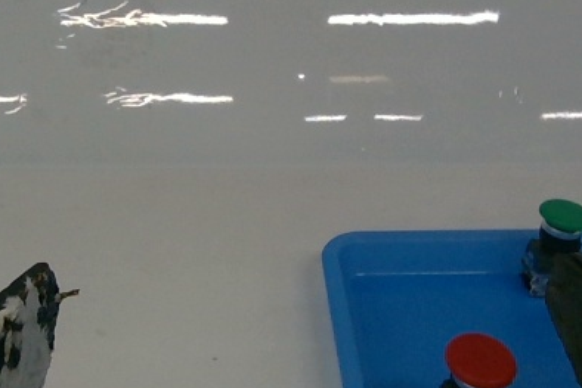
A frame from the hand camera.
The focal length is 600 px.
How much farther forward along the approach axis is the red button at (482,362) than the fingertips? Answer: roughly 0.146 meters
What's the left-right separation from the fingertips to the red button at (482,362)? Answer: 0.117 meters to the right
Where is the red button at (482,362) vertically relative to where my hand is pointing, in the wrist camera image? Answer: 0.198 meters down
